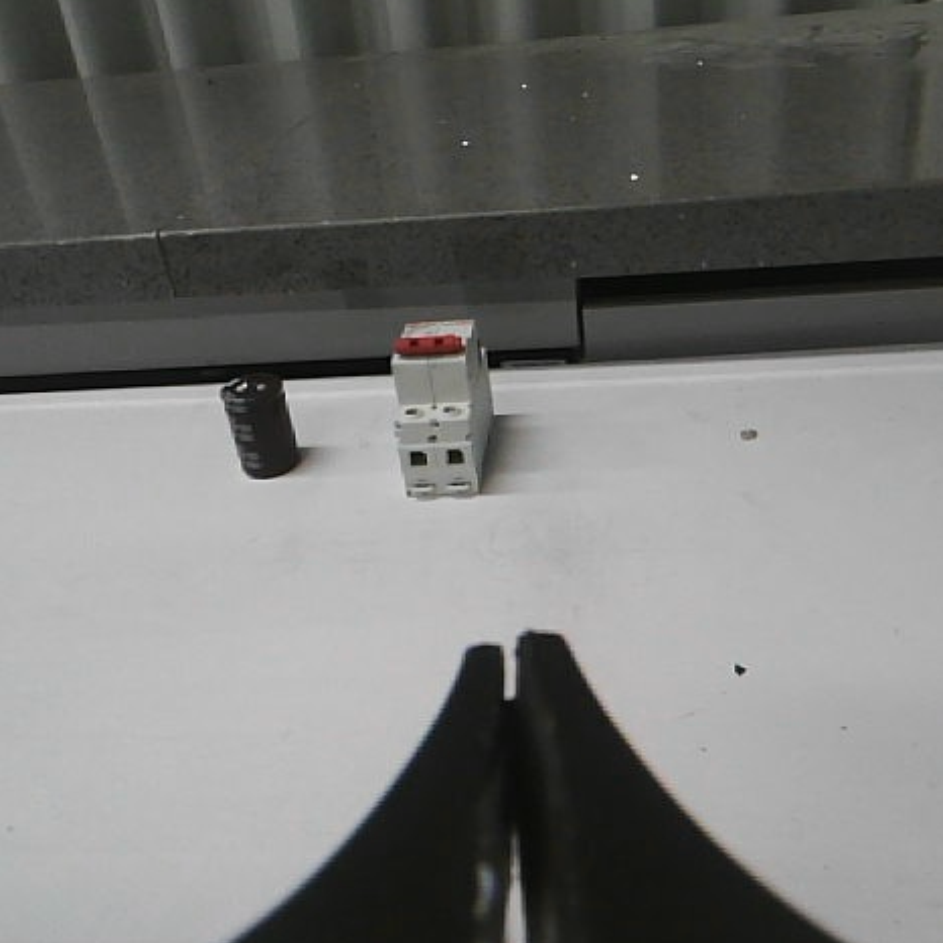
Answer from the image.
[request] Not the length, the width: how wide is the small dark cylinder at (253, 397) in inches? Just the number.
[reply] 1.1
[request] What would the small dark cylinder at (253, 397) measure tip to tip in inches? Just the number.
[reply] 2.0
[request] Checking: how far is the small dark cylinder at (253, 397) from my camera right now in inches? Just the number.
[reply] 18.9
